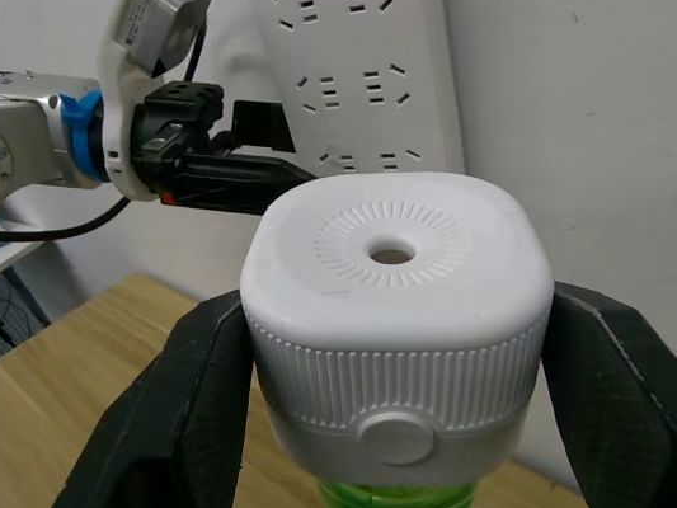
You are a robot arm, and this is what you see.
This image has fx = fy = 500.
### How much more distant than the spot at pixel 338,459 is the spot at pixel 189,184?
by 5.5 inches

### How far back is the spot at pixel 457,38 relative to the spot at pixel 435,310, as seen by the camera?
The gap is 5.5 inches.

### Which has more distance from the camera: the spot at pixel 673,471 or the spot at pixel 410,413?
The spot at pixel 410,413 lies farther out.

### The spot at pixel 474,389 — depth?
Depth: 3.1 inches.

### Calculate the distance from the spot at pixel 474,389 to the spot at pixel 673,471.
Around 1.1 inches, point to point.

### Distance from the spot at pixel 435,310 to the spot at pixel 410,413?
I get 0.7 inches.

